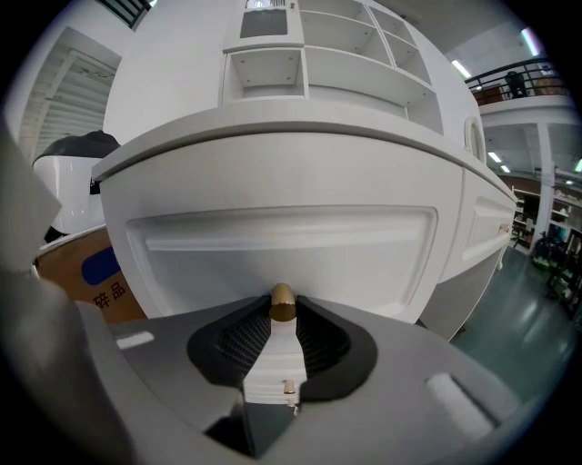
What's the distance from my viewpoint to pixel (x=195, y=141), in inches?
2.8

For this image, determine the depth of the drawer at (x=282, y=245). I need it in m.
0.092

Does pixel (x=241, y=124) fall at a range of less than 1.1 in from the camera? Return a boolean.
False

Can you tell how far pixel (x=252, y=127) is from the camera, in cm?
6.8

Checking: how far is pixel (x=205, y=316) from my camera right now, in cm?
6.6

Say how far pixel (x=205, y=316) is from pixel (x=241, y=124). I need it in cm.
11.5

